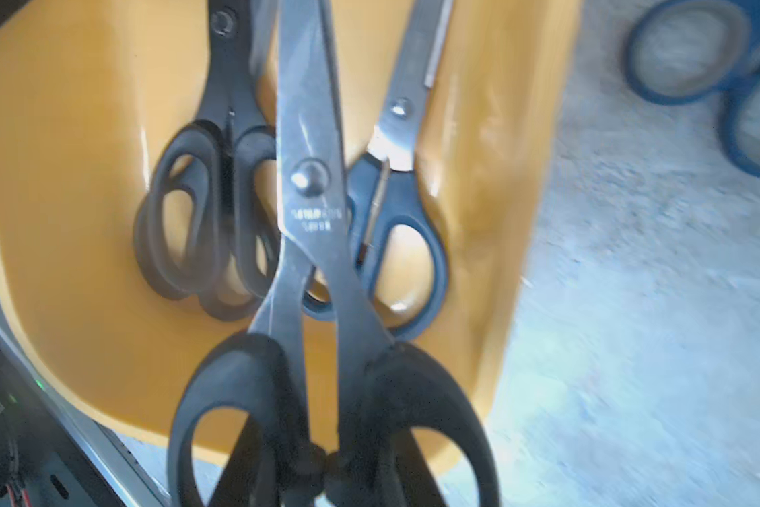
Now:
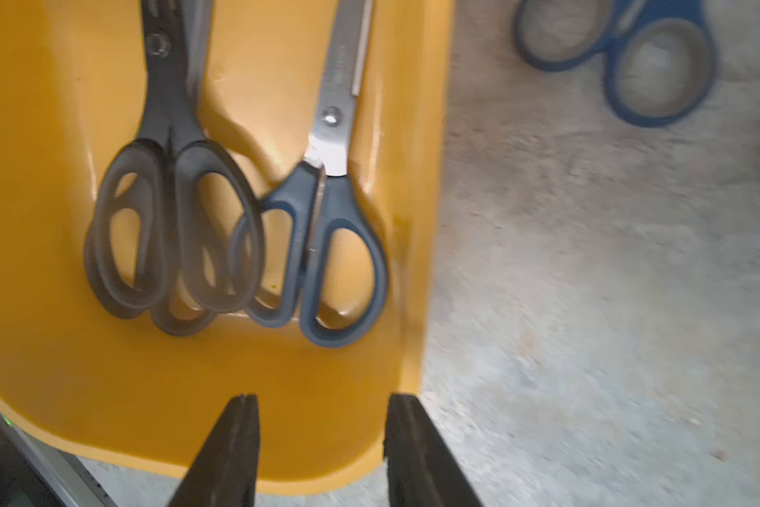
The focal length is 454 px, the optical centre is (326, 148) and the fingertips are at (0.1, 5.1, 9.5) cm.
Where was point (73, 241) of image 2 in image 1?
[123, 219]
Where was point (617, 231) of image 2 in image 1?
[708, 280]
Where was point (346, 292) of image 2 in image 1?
[400, 290]
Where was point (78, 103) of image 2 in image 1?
[134, 79]
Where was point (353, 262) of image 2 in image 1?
[411, 260]
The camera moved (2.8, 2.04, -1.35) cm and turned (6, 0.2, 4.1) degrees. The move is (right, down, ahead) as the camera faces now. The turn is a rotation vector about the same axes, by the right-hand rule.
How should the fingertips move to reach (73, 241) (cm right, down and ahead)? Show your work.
Same point in image 1: (123, 219)
Lens distortion: small
Corrected for the turn = (123, 219) rotated by (-6, -0.2, -4.1) degrees = (124, 284)
Parallax in x = 124 - 73 = 51 px
Pixels from centre = 124 - 326 = -202 px
Depth = (focal length × move right - pixels from centre × move ahead) / parallax = (454 × 2.8 - (-202) × (-1.35)) / 51 = (1271.2 - 272.7) / 51 = 998.5 / 51 = 19.6 cm
Right of the camera ≈ -10.9 cm
Down from the camera ≈ 3.7 cm
From the fingertips = (right, down, depth) - fingertips = (-10.9, 3.7, 19.6) - (0.1, 5.1, 9.5) = (-11.0, -1.4, 10.1) cm
Is that point where the fingertips would close? no
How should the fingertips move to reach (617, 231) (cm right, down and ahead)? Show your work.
Same point in image 1: (708, 280)
Lens distortion: small
Corrected for the turn = (708, 280) rotated by (-6, -0.2, -4.1) degrees = (729, 304)
Parallax in x = 729 - 617 = 112 px
Pixels from centre = 729 - 326 = 403 px
Depth = (focal length × move right - pixels from centre × move ahead) / parallax = (454 × 2.8 - 403 × (-1.35)) / 112 = (1271.2 - (-544.05)) / 112 = 1815.25 / 112 = 16.2 cm
Right of the camera ≈ 10.4 cm
Down from the camera ≈ 2.7 cm
From the fingertips = (right, down, depth) - fingertips = (10.4, 2.7, 16.2) - (0.1, 5.1, 9.5) = (10.3, -2.4, 6.7) cm
Is that point where the fingertips would close? no
